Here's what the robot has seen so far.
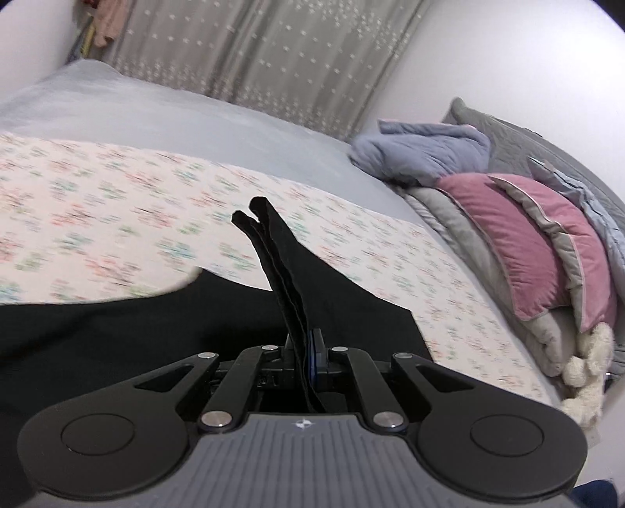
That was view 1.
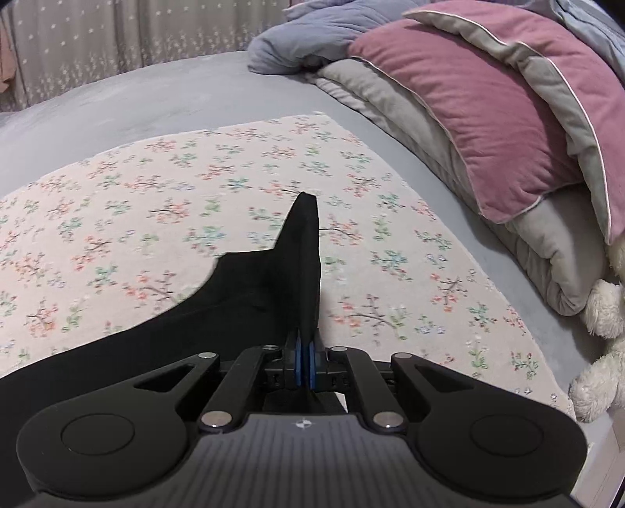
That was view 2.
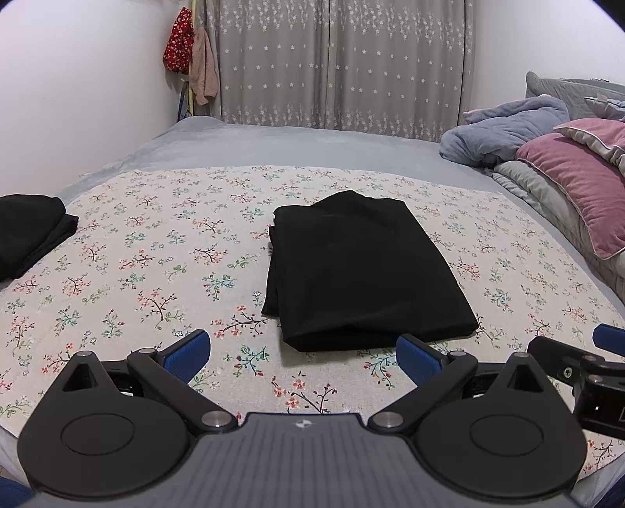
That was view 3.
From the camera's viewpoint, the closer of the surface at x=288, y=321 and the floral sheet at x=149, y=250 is the surface at x=288, y=321.
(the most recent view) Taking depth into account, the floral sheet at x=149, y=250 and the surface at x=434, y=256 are 0.41 meters apart.
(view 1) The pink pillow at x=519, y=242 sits 0.63 meters from the camera.
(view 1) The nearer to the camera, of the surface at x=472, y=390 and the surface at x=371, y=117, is the surface at x=472, y=390.
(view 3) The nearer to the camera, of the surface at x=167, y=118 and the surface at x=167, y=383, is the surface at x=167, y=383.
